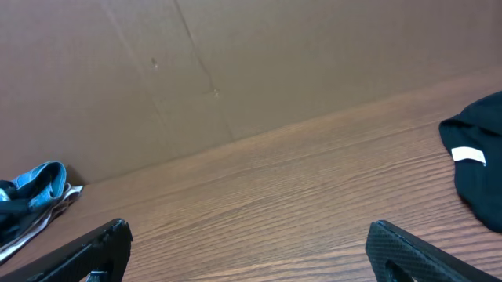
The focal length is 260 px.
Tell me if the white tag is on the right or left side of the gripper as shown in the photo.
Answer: right
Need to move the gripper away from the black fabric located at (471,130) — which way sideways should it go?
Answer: left
